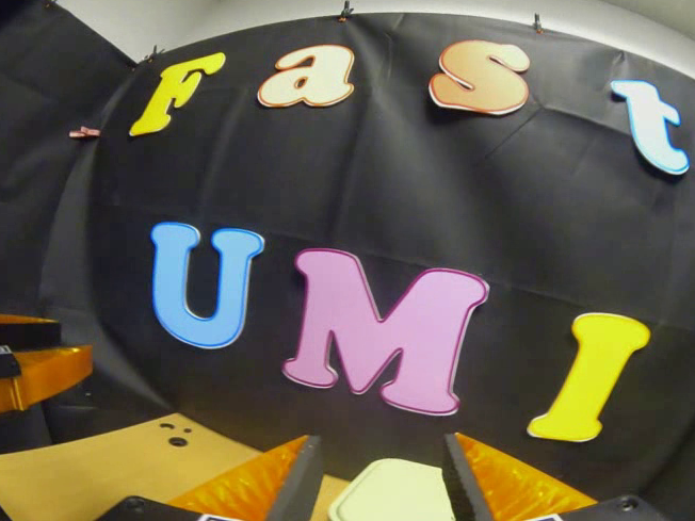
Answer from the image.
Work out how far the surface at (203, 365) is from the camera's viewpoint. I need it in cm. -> 76.1 centimeters
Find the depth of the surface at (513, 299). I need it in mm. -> 522 millimeters
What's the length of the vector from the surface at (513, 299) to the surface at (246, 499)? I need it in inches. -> 21.1 inches
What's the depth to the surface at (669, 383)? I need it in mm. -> 385 millimeters
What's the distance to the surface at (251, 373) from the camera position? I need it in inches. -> 28.0 inches
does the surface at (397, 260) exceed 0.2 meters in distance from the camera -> Yes
